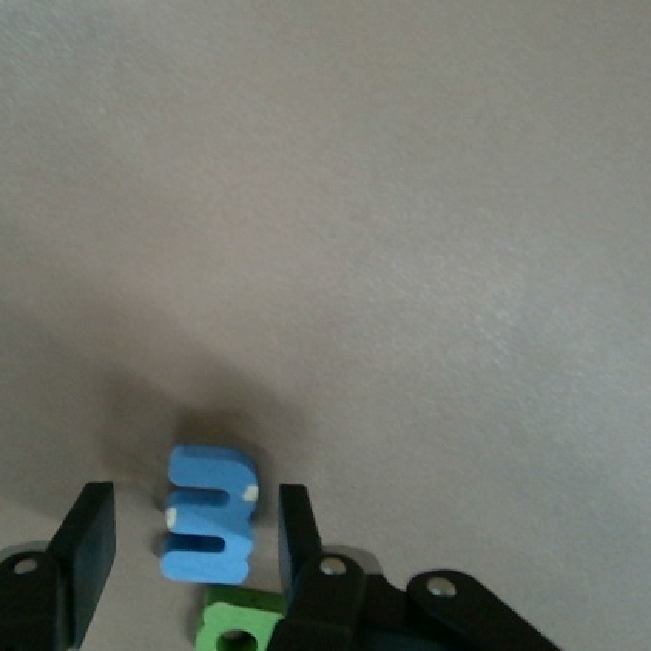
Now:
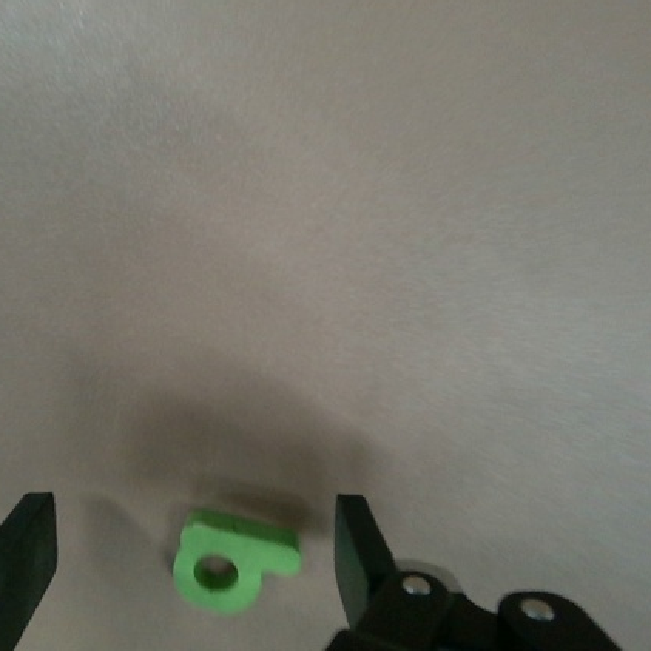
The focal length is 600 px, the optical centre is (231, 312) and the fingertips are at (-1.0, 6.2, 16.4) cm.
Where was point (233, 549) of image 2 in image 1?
[254, 624]
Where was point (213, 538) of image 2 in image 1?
[236, 615]
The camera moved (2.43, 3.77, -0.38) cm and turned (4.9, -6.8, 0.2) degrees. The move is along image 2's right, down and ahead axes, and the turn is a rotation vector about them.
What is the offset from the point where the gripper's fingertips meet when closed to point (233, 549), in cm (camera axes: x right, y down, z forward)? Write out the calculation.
In image 1: (254, 624)
Lens distortion: small
With the camera's turn undone = (254, 624) rotated by (-4.9, 6.8, -0.2) degrees = (330, 697)
Disparity in y = 697 - 549 = 148 px
Pixels from centre = 697 - 312 = 385 px
Depth = (focal length × move down - pixels from centre × move ahead) / disparity = (600 × 3.77 - 385 × (-0.38)) / 148 = (2262 - (-146.3)) / 148 = 2408.3 / 148 = 16.3 cm
Right of the camera = (x - centre x) × depth / focal length = (233 - 231) × 16.3 / 600 = 0.1 cm
Down from the camera = (y - centre y) × depth / focal length = (549 - 312) × 16.3 / 600 = 6.4 cm
Offset = (right, down, depth) - fingertips = (0.1, 6.4, 16.3) - (-1.0, 6.2, 16.4) = (1.1, 0.2, -0.1) cm
Is that point where the fingertips would close? yes
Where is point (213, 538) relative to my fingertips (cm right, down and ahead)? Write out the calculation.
In image 1: (236, 615)
Lens distortion: small
With the camera's turn undone = (236, 615) rotated by (-4.9, 6.8, -0.2) degrees = (311, 685)
Disparity in y = 685 - 538 = 147 px
Pixels from centre = 685 - 312 = 373 px
Depth = (focal length × move down - pixels from centre × move ahead) / disparity = (600 × 3.77 - 373 × (-0.38)) / 147 = (2262 - (-141.74)) / 147 = 2403.74 / 147 = 16.4 cm
Right of the camera = (x - centre x) × depth / focal length = (213 - 231) × 16.4 / 600 = -0.5 cm
Down from the camera = (y - centre y) × depth / focal length = (538 - 312) × 16.4 / 600 = 6.2 cm
Offset = (right, down, depth) - fingertips = (-0.5, 6.2, 16.4) - (-1.0, 6.2, 16.4) = (0.5, 0.0, 0.0) cm
Is that point where the fingertips would close? yes
